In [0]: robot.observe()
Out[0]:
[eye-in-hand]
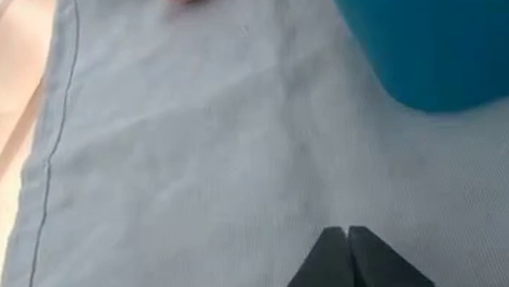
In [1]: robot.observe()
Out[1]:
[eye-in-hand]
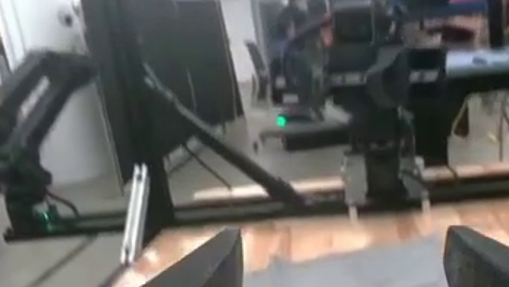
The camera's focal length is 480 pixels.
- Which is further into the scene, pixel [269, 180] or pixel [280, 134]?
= pixel [280, 134]
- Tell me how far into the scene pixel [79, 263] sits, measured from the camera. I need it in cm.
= 71.0
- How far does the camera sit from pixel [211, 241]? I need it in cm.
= 9.8
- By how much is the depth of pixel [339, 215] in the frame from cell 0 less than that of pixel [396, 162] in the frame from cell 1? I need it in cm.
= 56.3
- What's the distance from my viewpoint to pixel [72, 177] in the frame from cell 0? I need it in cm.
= 19.8
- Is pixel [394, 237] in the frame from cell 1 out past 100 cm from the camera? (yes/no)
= No
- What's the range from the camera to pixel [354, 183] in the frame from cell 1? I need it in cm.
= 75.2
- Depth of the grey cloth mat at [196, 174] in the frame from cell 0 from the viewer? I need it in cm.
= 16.8
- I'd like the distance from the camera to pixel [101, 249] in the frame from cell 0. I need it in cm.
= 16.7
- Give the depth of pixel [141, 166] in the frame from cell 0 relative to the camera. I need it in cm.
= 18.4
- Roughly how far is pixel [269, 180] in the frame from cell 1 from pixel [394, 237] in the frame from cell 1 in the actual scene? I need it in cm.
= 21.8
